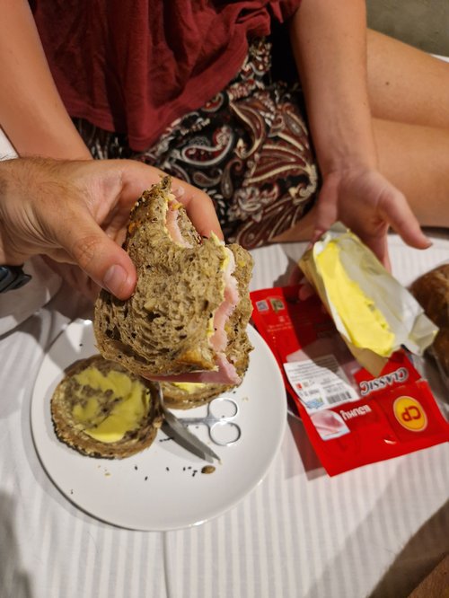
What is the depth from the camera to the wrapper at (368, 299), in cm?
39.8
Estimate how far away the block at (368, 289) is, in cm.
39.8
